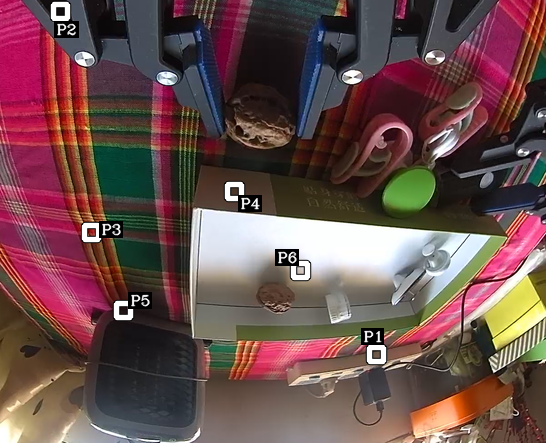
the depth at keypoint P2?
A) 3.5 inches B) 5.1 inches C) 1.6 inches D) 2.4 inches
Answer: C) 1.6 inches
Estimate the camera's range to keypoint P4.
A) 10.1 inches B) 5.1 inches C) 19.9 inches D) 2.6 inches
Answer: B) 5.1 inches
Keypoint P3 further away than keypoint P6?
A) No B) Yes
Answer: A) No
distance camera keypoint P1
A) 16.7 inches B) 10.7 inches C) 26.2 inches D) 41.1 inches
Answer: A) 16.7 inches
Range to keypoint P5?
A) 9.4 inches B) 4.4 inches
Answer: A) 9.4 inches
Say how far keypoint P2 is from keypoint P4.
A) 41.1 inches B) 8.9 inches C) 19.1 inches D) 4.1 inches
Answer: D) 4.1 inches
